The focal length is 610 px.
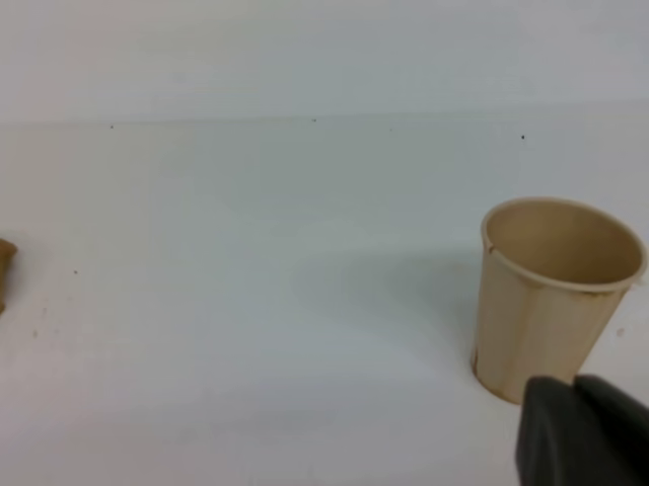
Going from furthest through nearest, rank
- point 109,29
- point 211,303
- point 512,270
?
point 109,29 > point 211,303 > point 512,270

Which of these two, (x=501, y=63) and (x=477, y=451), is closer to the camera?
(x=477, y=451)

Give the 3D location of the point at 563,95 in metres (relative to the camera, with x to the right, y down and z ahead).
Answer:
(0.238, -0.158, 0.593)

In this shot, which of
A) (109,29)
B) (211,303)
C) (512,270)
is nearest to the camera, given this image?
(512,270)

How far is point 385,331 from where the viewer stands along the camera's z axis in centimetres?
36.0

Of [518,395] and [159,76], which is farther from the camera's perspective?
[159,76]

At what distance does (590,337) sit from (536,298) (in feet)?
0.122

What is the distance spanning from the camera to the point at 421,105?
0.585 metres

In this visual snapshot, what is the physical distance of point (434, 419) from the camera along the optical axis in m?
0.312

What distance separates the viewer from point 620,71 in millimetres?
586

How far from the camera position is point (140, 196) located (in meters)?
0.467

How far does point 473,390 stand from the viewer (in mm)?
328

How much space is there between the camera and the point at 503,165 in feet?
1.667

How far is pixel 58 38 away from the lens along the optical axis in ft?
1.735

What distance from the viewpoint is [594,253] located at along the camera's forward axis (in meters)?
0.297

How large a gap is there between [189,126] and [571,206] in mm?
360

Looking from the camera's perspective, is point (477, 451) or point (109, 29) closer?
point (477, 451)

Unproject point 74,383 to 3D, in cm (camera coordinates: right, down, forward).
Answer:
(-12.6, 6.5, 32.8)

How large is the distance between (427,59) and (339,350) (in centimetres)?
33.1

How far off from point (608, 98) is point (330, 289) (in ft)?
1.268

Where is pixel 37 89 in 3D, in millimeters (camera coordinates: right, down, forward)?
(-245, -152, 551)

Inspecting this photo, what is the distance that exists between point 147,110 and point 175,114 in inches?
1.00

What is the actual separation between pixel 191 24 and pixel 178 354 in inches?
12.44
